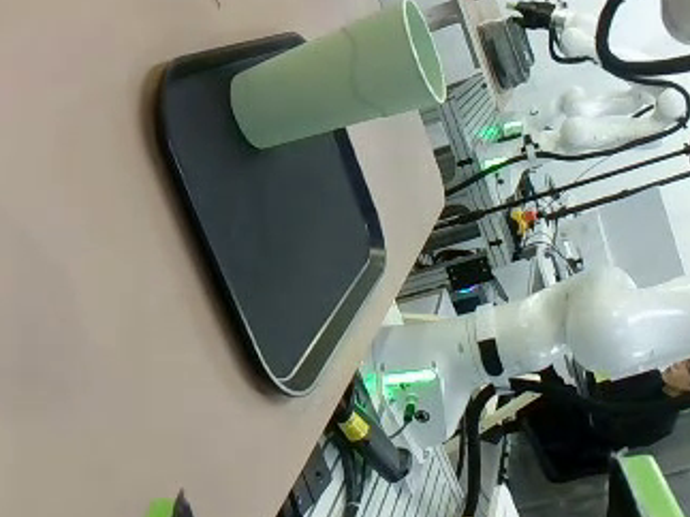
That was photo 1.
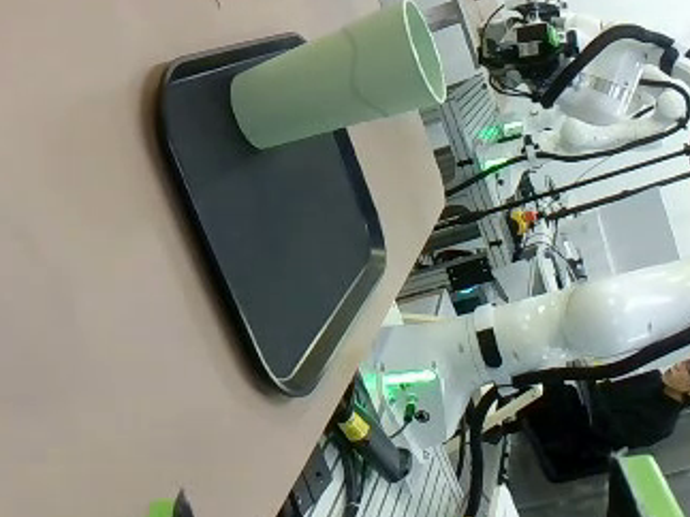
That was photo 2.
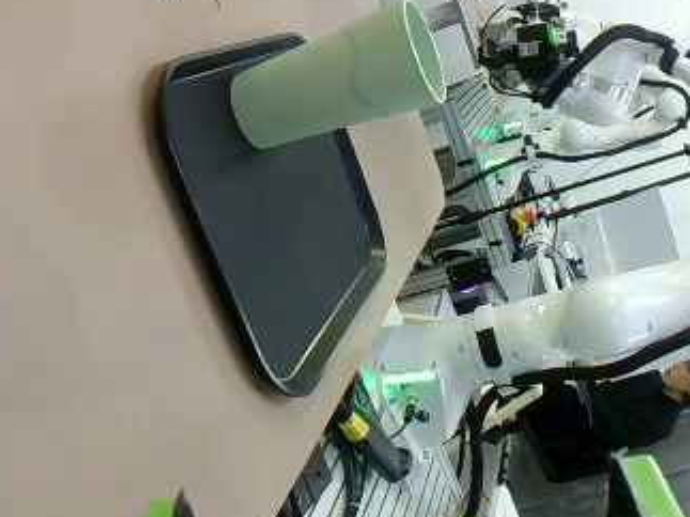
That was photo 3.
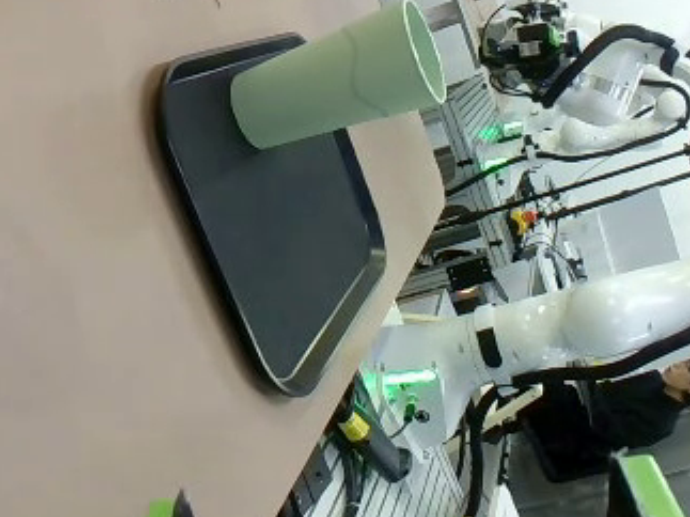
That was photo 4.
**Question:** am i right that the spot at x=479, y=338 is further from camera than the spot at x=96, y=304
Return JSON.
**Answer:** {"value": true}

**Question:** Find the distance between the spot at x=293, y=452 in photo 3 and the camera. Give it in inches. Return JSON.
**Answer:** {"value_in": 21.6}

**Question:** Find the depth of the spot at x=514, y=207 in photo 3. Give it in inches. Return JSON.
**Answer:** {"value_in": 96.4}

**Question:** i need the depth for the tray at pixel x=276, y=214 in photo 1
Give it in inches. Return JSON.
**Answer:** {"value_in": 25.0}

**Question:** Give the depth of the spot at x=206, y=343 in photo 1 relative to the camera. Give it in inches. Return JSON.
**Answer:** {"value_in": 19.2}

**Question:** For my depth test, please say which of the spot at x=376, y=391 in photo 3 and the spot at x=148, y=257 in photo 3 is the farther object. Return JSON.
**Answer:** {"value": "spot at x=376, y=391 in photo 3"}

